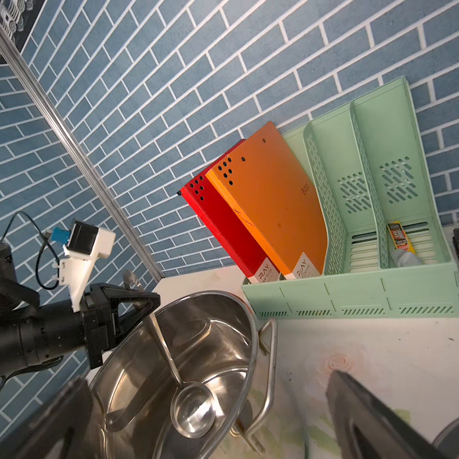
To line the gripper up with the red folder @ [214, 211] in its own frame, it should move 2 cm right and 8 cm down.
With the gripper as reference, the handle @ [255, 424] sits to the right.
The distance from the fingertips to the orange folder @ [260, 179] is 41 cm.
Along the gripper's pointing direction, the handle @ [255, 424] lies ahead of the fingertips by 7 cm.
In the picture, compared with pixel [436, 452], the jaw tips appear higher.
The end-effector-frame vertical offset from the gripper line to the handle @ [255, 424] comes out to 15 cm down.
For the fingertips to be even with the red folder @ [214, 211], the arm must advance 38 cm.
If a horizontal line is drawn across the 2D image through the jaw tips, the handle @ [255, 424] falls below it.
